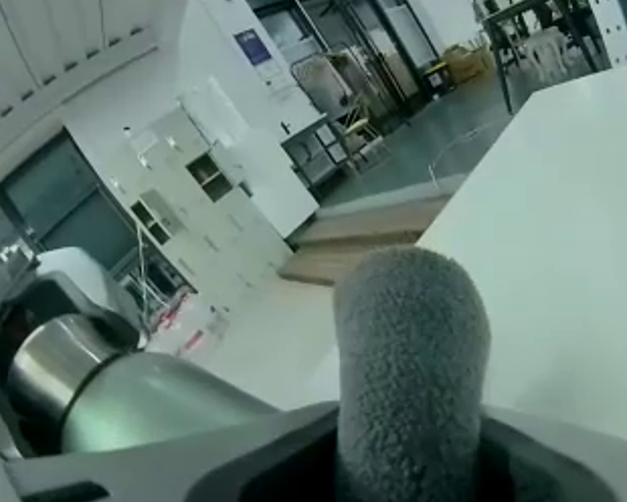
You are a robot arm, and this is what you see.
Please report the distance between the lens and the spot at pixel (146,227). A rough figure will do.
2.5 m.
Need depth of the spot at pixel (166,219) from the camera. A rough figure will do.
2.6 m.
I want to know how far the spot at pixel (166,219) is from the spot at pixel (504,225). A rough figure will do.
2.8 m.
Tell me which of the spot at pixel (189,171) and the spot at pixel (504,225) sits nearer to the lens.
The spot at pixel (504,225).
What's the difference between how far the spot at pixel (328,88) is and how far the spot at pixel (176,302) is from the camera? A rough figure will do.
0.6 m.
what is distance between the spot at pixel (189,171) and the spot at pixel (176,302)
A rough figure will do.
1.3 m.
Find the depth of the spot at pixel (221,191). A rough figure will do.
2.8 m.
